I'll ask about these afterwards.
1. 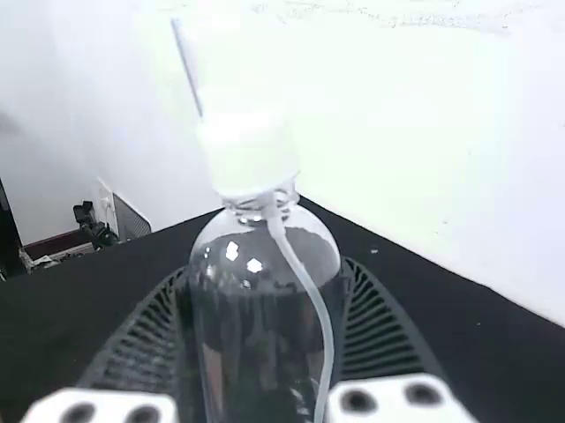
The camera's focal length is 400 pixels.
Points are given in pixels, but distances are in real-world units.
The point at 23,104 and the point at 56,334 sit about 136.3 cm from each other.
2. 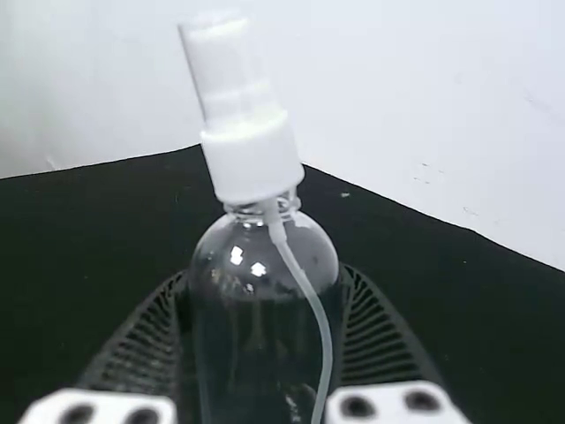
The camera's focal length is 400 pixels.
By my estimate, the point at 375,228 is 33.4 cm from the camera.
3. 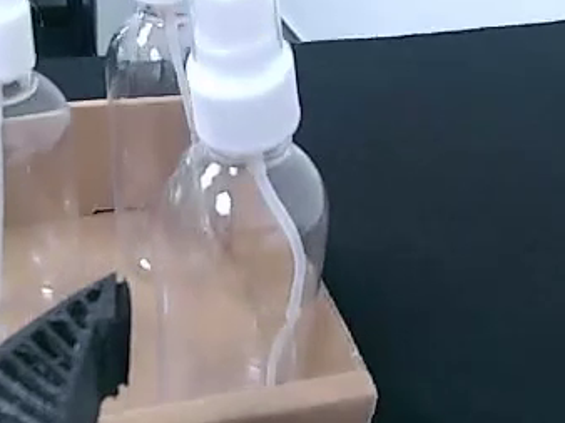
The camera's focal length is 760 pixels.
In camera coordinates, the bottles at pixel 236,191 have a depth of 17.5 cm.
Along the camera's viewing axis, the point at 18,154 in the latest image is 20.0 cm out.
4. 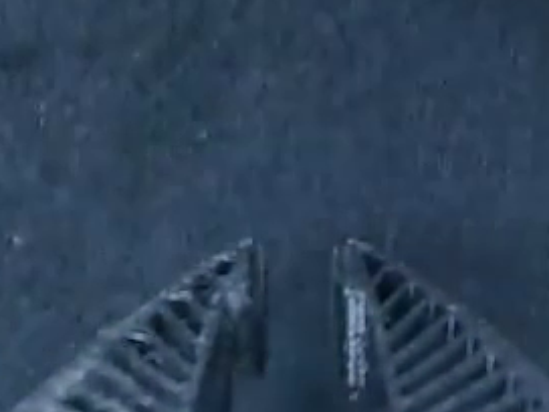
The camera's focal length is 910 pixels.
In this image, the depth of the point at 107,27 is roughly 17.0 cm.
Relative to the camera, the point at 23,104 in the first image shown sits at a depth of 139.0 cm.
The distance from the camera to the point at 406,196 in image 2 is 42.3 cm.
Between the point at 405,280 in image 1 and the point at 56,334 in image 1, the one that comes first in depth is the point at 56,334 in image 1.
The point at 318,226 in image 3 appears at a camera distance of 18.9 cm.
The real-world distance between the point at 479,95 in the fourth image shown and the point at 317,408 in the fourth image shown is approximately 6.6 cm.
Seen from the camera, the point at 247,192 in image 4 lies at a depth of 16.6 cm.
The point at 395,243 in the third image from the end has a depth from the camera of 31.5 cm.
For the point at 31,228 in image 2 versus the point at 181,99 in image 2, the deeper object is the point at 181,99 in image 2.
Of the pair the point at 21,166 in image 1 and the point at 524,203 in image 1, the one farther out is the point at 21,166 in image 1.
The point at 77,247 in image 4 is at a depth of 16.1 cm.
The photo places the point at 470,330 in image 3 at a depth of 28.4 cm.
